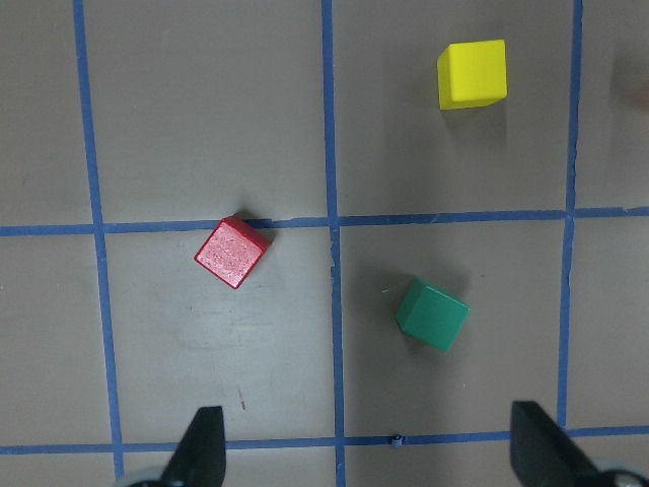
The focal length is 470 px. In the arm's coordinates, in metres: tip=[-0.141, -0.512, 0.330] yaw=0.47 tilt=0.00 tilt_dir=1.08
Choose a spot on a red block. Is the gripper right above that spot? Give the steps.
Red block: pixel (235, 246)
Where the gripper would land: (338, 268)
Offset right in the image ≈ -0.095 m
Offset up in the image ≈ 0.030 m
Image right, in the arm's axes = (cos(yaw), sin(yaw)) = (cos(0.47), sin(0.47)) = (0.892, 0.453)
Image up, in the arm's axes = (-sin(yaw), cos(yaw)) = (-0.453, 0.892)
Move = offset right × image right + offset up × image up = -0.095 × (0.892, 0.453) + 0.030 × (-0.453, 0.892) = (-0.098, -0.016) m
Target = tip + move = (-0.141, -0.512) + (-0.098, -0.016) = (-0.239, -0.528) m
Distance to move = √((-0.098)² + (-0.016)²) = 0.099 m
Lined up (within 0.02 m)? 0.099 ≥ 0.02, so no
